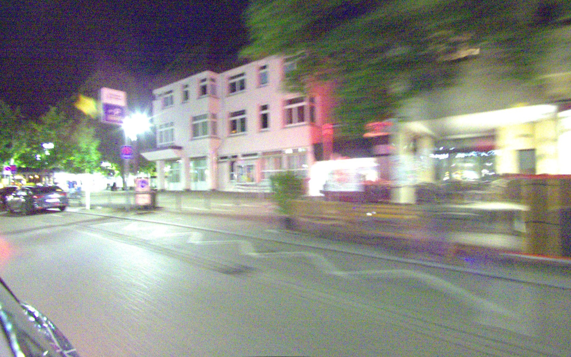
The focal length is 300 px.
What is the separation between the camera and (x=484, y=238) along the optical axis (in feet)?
22.4

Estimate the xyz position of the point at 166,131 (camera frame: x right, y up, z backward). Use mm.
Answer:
(-12508, 4831, -32389)

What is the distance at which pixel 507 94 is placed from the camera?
8.64 meters

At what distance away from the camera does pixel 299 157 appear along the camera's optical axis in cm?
2391

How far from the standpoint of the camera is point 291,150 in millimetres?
23940

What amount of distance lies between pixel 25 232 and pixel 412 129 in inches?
551

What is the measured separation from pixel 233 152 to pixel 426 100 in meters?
23.0

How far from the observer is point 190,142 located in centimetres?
2950

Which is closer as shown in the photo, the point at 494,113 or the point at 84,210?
the point at 494,113

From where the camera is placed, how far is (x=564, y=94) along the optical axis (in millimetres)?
7760

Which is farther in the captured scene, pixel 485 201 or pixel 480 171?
pixel 480 171

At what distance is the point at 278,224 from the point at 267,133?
16.1 metres

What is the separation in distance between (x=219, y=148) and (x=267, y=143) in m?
5.95

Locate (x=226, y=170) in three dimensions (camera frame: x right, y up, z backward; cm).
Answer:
(-514, 61, -2807)

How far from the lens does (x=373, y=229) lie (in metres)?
8.35

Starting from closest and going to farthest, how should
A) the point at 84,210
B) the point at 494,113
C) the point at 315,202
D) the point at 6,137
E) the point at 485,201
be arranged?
the point at 315,202
the point at 494,113
the point at 485,201
the point at 84,210
the point at 6,137

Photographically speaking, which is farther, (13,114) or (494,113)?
(13,114)

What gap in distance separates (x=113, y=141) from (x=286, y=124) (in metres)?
29.6

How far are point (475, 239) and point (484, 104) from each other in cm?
437

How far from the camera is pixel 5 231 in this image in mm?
10162

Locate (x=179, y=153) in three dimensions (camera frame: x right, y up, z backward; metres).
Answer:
(-10.25, 2.29, -29.86)

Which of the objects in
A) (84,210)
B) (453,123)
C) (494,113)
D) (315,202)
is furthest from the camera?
(84,210)

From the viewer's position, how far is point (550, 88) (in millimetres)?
8098
